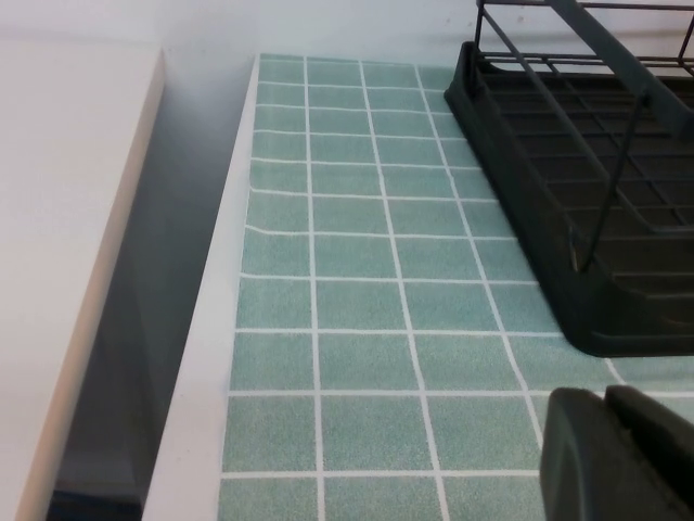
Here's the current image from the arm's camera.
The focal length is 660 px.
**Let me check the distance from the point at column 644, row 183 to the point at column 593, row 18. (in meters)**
0.189 m

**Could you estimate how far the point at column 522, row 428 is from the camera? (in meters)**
0.313 m

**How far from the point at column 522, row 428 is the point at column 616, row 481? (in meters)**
0.240 m

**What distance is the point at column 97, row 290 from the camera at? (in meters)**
0.385 m

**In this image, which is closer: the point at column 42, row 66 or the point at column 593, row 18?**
the point at column 593, row 18

